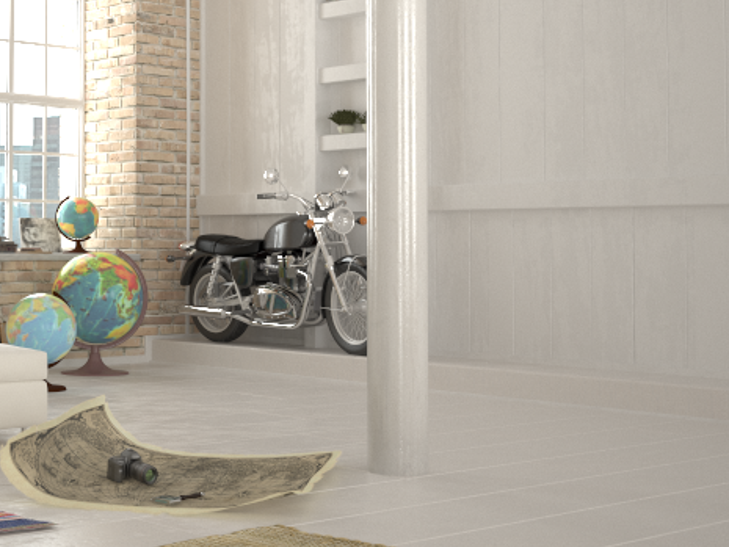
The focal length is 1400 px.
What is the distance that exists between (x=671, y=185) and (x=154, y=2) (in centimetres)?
436

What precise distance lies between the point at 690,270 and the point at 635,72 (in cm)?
121

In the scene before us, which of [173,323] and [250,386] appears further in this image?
[173,323]

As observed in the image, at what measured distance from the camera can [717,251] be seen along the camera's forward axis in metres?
8.52

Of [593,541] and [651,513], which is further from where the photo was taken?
[651,513]

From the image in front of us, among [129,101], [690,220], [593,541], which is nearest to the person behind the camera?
[593,541]

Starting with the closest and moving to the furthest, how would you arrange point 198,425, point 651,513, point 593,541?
point 593,541, point 651,513, point 198,425

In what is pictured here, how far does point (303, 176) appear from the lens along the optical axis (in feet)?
34.7

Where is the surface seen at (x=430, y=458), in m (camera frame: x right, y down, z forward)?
(0.26, 0.79, 6.22)

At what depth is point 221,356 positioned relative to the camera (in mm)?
10360

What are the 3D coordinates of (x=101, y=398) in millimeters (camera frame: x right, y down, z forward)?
(-1122, 548, 5988)

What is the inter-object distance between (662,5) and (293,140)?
3010 mm

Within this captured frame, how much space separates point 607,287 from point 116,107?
4.11 metres

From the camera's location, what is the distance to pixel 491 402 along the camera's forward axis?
861cm

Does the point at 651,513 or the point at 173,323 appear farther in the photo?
the point at 173,323

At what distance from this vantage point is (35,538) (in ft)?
13.8

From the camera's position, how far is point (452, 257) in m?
9.71

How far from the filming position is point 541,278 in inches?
365

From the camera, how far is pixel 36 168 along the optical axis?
1087cm

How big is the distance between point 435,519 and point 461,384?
164 inches

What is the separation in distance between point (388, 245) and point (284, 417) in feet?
6.82

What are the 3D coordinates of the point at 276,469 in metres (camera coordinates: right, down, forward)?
(-0.35, 0.77, 5.60)

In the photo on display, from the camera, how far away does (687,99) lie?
8611 millimetres
